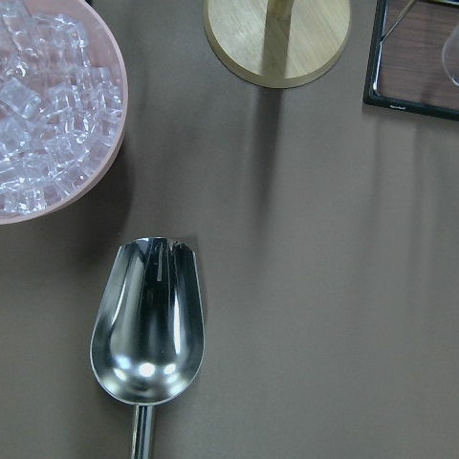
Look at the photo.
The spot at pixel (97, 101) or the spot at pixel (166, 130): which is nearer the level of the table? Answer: The spot at pixel (166, 130)
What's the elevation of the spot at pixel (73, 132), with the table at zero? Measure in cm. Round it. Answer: 5 cm
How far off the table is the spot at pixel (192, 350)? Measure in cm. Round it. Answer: 3 cm
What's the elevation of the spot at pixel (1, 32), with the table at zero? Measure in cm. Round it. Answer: 6 cm
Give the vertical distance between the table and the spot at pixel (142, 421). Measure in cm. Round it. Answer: 5 cm
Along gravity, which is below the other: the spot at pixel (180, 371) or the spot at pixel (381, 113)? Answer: The spot at pixel (381, 113)
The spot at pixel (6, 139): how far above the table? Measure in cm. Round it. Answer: 6 cm
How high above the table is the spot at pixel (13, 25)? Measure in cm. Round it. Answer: 6 cm
